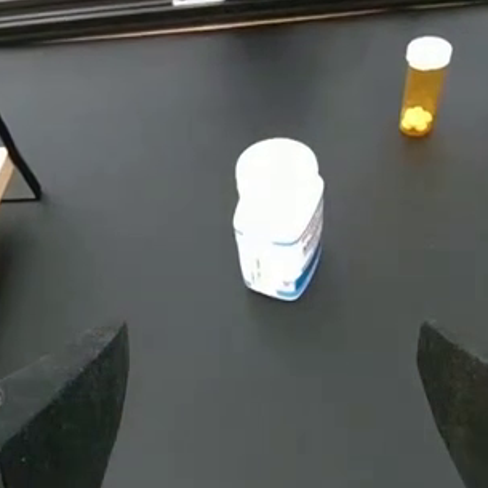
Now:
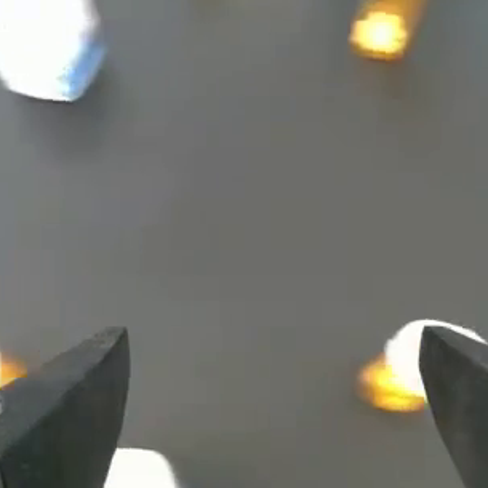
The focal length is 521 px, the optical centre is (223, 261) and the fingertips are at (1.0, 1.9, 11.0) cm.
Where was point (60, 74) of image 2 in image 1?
[287, 279]
